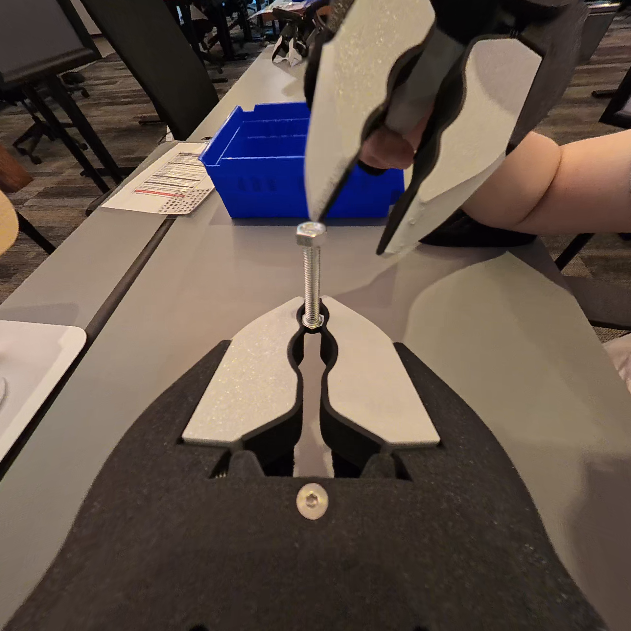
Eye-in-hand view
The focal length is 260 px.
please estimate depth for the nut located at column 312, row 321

110 mm

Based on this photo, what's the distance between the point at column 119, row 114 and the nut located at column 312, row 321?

4315 mm

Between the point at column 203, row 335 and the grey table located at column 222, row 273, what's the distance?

104 mm

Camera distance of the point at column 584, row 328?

292 mm

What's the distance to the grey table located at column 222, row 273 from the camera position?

382 mm

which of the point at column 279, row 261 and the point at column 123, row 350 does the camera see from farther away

the point at column 279, row 261

